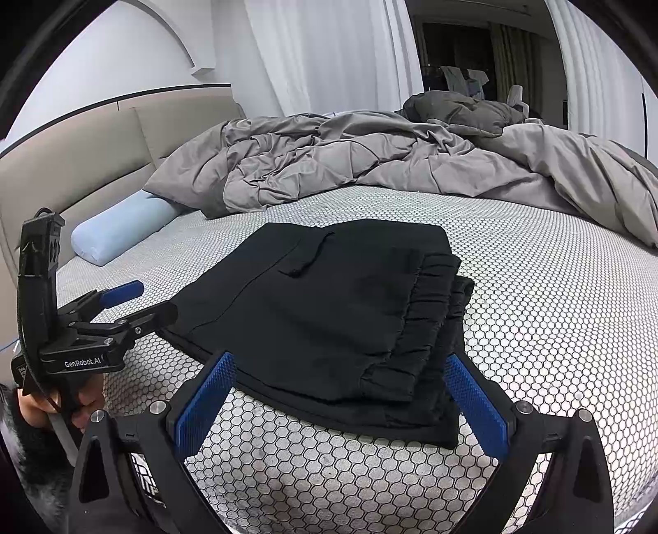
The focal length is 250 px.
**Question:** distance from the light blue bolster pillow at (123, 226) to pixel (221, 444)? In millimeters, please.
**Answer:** 814 mm

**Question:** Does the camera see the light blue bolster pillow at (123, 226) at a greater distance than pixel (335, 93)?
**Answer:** no

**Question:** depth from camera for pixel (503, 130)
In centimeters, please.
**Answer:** 46.9 cm

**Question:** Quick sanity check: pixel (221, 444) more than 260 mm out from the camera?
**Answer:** no

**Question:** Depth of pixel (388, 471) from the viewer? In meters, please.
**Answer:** 0.110 m

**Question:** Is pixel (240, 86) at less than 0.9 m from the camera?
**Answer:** no

